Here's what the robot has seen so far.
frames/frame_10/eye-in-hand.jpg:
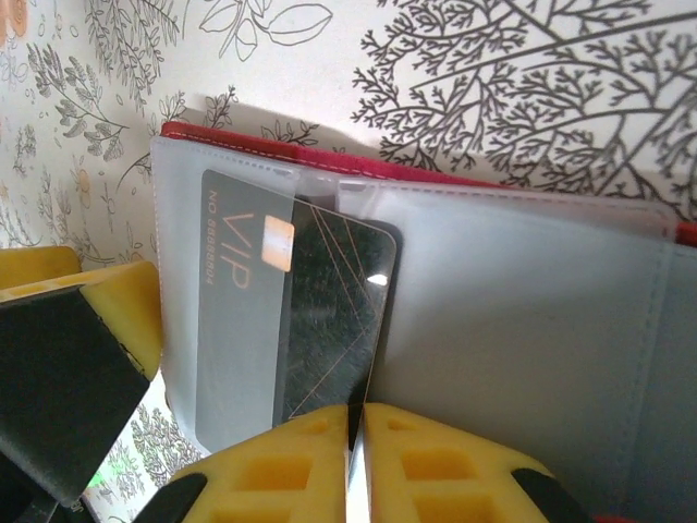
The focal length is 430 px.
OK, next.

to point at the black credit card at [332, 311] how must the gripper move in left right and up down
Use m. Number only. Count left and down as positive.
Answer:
0.005, -0.023
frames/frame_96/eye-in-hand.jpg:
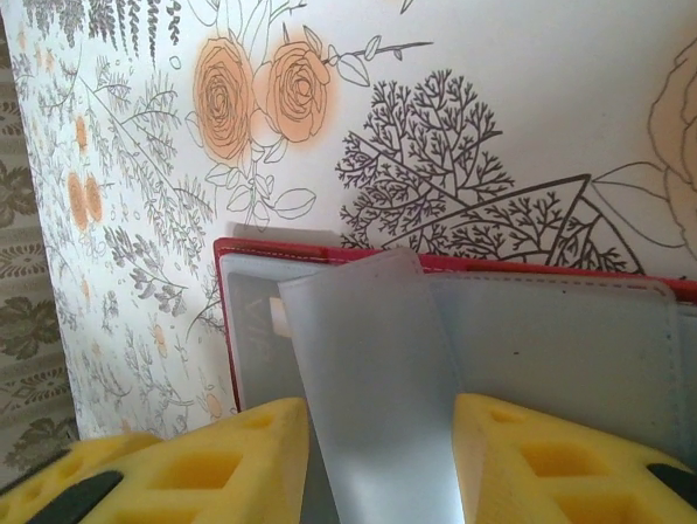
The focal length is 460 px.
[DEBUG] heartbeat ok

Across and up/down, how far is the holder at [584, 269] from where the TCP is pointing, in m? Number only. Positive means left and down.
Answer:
-0.034, -0.035
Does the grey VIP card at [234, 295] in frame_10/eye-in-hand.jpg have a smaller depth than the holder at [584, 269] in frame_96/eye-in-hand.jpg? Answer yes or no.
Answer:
No
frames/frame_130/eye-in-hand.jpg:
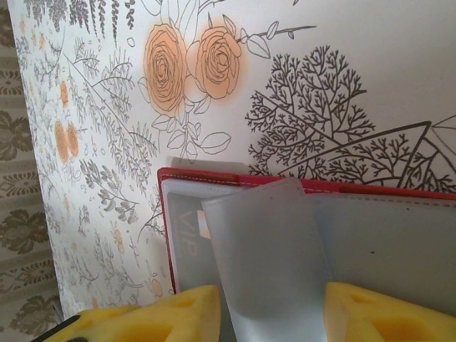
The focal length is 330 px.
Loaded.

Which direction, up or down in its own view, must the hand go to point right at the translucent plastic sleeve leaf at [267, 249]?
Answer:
up
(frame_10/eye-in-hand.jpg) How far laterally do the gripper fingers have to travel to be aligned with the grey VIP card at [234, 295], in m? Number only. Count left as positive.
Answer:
0.031
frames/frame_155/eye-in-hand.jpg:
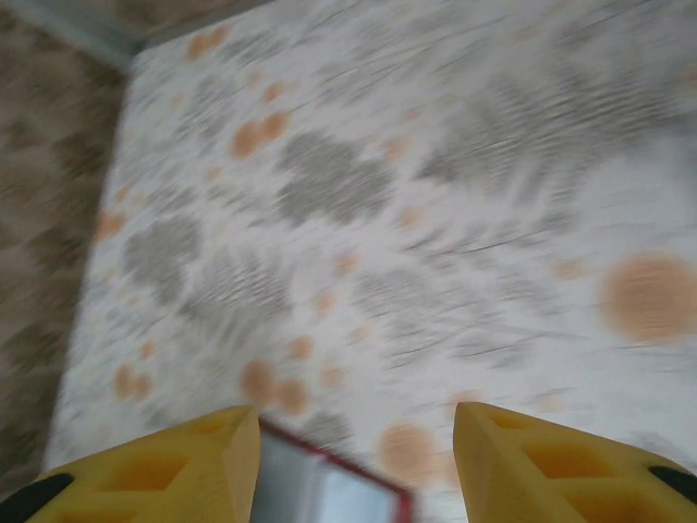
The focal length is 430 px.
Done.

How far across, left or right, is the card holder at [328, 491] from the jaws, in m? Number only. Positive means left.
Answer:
0.017
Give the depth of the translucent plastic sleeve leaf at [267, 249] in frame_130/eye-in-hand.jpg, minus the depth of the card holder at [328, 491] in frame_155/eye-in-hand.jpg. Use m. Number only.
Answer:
-0.212
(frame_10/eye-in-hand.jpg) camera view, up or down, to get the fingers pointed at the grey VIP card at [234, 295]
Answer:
up
